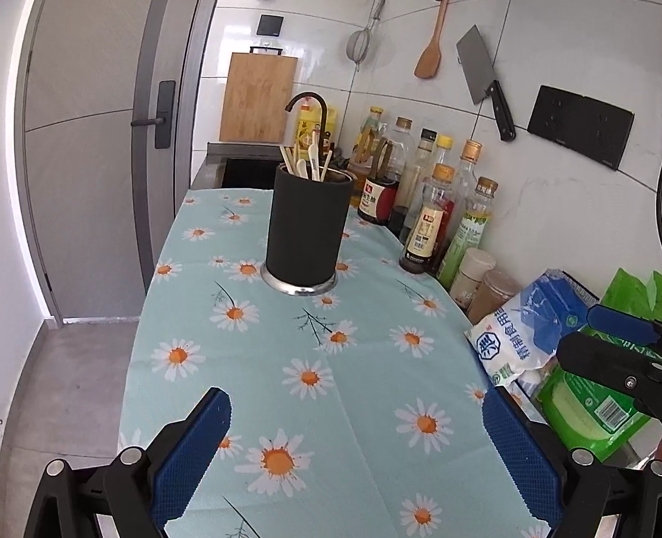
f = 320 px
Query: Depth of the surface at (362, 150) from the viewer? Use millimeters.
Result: 755 mm
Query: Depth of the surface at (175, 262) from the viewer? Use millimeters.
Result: 461 mm
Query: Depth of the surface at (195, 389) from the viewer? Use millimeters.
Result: 278 mm
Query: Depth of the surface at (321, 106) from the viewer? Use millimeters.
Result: 1015 mm
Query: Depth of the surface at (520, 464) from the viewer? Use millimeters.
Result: 68 mm
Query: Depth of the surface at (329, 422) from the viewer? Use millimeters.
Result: 275 mm
